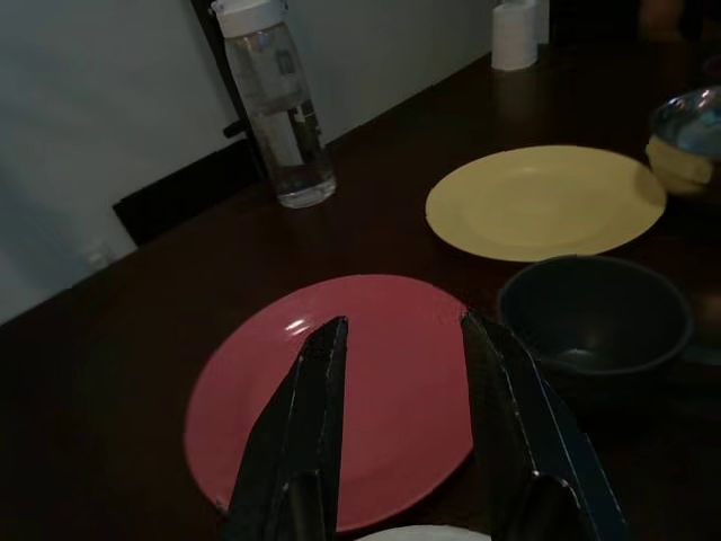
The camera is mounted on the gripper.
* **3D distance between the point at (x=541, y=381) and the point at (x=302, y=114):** 0.45 m
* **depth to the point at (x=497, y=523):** 0.08 m
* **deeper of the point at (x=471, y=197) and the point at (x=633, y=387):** The point at (x=471, y=197)
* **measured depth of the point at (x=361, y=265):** 0.42 m
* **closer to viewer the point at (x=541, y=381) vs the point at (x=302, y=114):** The point at (x=541, y=381)
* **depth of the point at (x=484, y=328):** 0.09 m
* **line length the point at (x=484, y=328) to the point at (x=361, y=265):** 0.32 m
